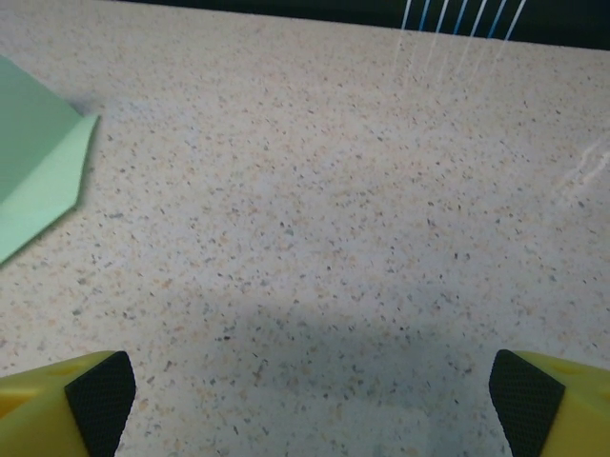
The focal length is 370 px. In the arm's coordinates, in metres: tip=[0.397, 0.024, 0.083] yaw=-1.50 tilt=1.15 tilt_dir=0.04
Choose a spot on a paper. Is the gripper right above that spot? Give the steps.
Paper: at (45, 135)
Where the gripper would land: (301, 433)
Error right in the picture ≈ -0.175 m
Error up in the picture ≈ 0.177 m
Picture right, in the arm's axes = (cos(yaw), sin(yaw)) = (cos(-1.50), sin(-1.50)) = (0.071, -0.997)
Picture up, in the arm's axes = (-sin(yaw), cos(yaw)) = (0.997, 0.071)
Move = error right × picture right + error up × picture up = -0.175 × (0.071, -0.997) + 0.177 × (0.997, 0.071) = (0.164, 0.187) m
Goal = tip + move = (0.397, 0.024) + (0.164, 0.187) = (0.561, 0.211) m
Length of the move = √(0.164² + 0.187²) = 0.249 m
Lined up (within 0.02 m)? 0.249 ≥ 0.02, so no
